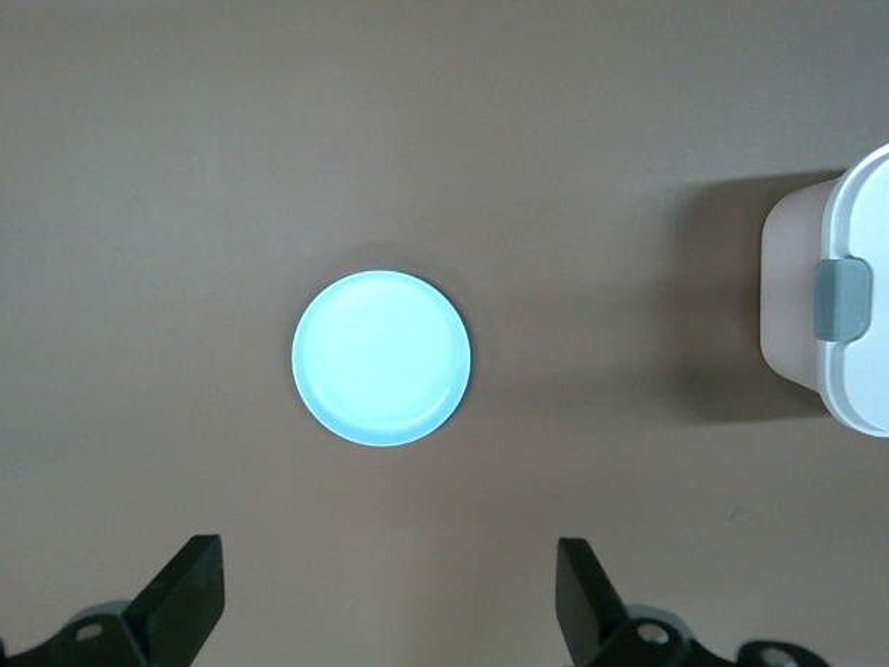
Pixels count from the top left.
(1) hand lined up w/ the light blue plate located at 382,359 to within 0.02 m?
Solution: no
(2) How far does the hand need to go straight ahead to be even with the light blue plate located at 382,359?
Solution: About 0.445 m, forward only.
